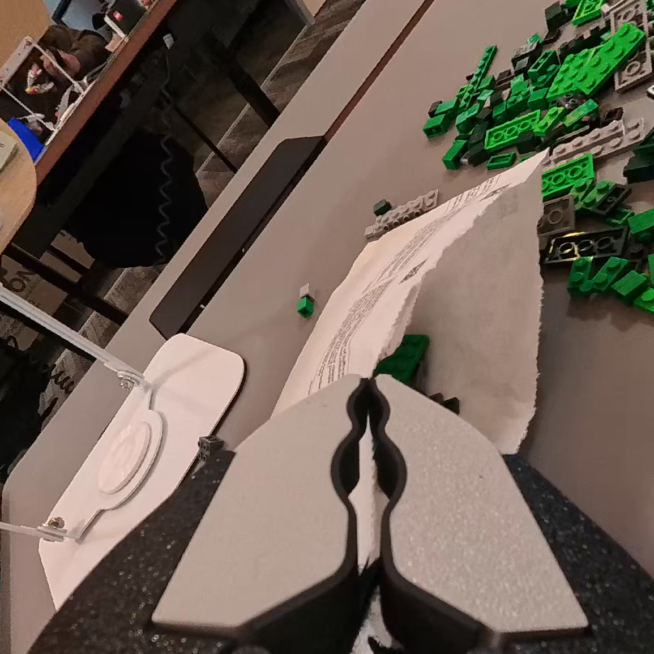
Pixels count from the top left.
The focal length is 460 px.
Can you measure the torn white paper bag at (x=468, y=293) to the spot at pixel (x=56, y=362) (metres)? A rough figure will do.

Around 3.74 meters.

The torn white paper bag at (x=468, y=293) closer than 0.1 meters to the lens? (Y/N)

N.

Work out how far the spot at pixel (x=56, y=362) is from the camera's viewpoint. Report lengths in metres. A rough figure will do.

Around 3.37 meters.

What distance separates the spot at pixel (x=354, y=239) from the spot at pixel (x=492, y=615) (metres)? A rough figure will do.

Around 0.31 meters.

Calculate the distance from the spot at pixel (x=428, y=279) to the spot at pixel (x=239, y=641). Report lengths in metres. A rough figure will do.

Around 0.13 meters.

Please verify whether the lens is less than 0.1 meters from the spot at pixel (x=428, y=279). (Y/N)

N.

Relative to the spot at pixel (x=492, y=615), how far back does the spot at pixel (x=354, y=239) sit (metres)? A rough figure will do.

Around 0.29 meters.

